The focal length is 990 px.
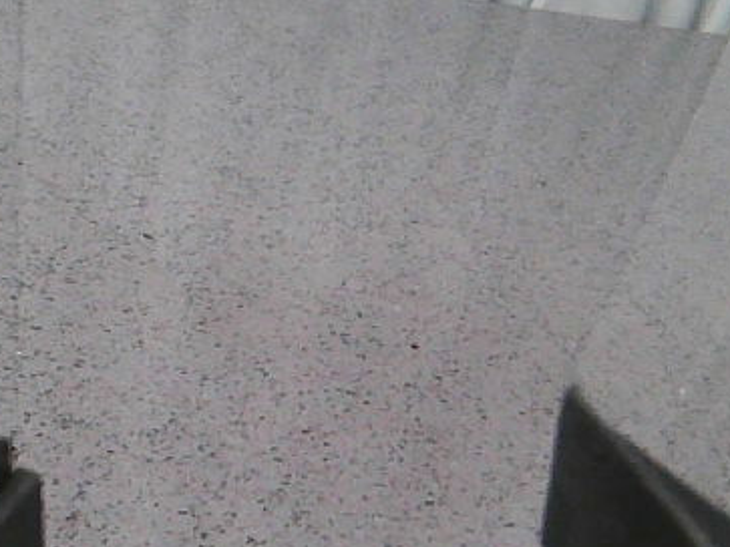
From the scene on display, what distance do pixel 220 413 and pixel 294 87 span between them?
0.903 ft

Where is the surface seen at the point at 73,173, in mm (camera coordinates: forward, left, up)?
(458, 138, 47)

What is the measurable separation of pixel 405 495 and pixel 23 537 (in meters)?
0.250

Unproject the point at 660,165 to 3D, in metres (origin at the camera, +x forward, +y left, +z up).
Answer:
(0.598, -0.171, 0.063)

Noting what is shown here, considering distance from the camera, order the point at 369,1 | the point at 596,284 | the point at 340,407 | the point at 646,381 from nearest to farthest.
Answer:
the point at 340,407
the point at 646,381
the point at 596,284
the point at 369,1

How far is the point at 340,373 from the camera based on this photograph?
390mm

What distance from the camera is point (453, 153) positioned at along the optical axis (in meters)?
0.557

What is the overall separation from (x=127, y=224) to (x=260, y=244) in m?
0.060

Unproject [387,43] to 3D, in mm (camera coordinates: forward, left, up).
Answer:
(663, -15, 154)

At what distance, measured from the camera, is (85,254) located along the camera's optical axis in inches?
16.21

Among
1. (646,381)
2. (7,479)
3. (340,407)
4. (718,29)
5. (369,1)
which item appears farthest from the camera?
(718,29)

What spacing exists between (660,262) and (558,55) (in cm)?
24.4

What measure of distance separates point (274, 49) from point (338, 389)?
0.302m

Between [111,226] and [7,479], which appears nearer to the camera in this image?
[7,479]

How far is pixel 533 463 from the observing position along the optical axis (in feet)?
1.232

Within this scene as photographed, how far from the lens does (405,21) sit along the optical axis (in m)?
0.699

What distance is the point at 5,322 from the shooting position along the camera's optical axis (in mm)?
368

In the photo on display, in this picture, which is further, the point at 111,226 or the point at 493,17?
the point at 493,17

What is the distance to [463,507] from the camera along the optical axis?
350 mm

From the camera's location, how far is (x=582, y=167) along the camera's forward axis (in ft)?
1.892

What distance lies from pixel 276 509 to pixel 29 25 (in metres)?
0.371

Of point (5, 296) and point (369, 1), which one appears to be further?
point (369, 1)

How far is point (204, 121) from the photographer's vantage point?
525 millimetres
